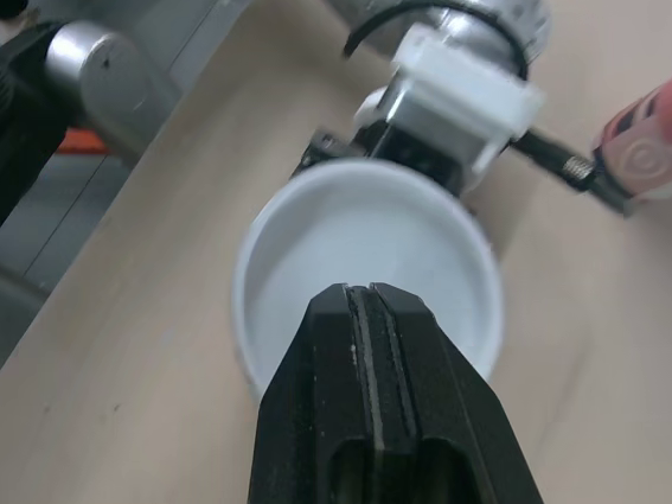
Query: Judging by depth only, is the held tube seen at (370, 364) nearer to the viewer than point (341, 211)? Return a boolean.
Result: True
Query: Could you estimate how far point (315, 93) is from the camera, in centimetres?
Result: From the lens, point (315, 93) is about 27.1 cm away.
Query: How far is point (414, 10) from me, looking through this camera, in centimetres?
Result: The distance from the camera to point (414, 10) is 21.0 cm.
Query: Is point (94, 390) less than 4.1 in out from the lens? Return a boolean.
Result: False
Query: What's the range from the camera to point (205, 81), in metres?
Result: From where the picture was taken, point (205, 81) is about 0.258 m away.
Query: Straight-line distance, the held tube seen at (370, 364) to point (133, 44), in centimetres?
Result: Going straight from the held tube seen at (370, 364) to point (133, 44) covers 40.2 cm.
